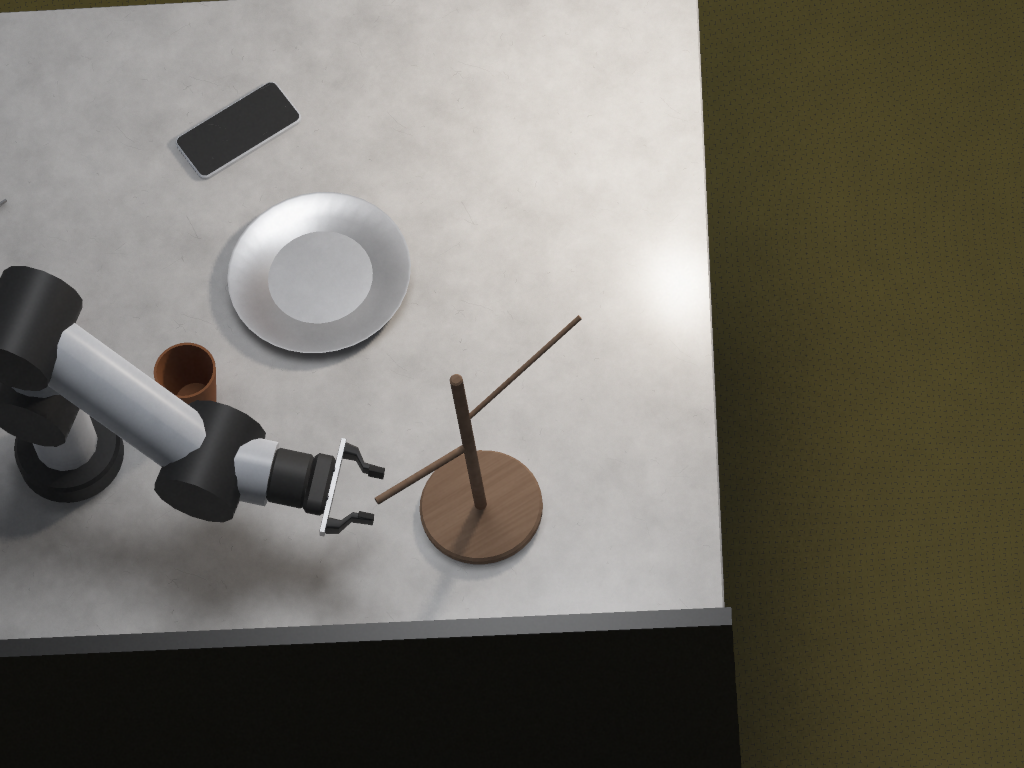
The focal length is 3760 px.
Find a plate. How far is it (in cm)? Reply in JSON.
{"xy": [319, 272], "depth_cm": 446.3}
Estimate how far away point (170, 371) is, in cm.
437.0
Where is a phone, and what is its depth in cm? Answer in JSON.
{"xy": [238, 130], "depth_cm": 455.9}
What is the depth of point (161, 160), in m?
4.557
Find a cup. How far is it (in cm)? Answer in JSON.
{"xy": [187, 372], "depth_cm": 439.0}
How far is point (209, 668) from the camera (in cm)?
396.5
